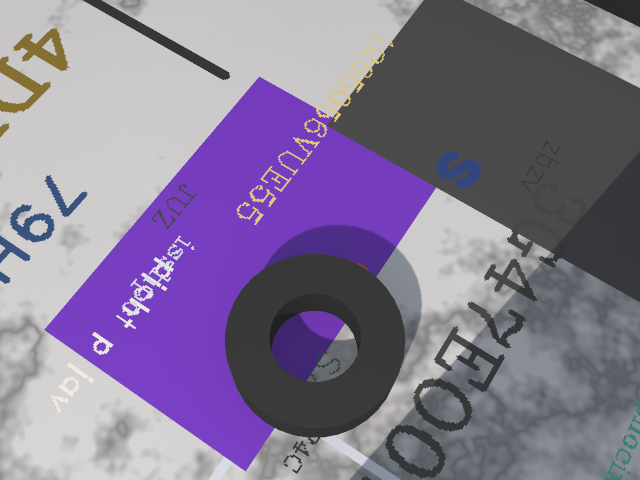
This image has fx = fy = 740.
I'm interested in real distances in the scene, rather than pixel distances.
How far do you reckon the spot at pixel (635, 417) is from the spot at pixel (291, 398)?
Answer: The distance is about 125mm.
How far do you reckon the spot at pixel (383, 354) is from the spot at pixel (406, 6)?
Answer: The distance is about 174mm.
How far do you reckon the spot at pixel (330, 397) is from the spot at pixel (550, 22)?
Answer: The distance is about 207mm.
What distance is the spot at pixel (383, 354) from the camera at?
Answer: Roughly 254mm.
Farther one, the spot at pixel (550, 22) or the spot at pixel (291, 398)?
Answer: I'd go with the spot at pixel (550, 22).
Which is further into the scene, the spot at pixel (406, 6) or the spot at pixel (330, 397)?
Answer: Probably the spot at pixel (406, 6).
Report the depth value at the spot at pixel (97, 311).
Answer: 279mm or so.
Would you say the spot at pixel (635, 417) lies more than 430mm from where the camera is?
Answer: No.
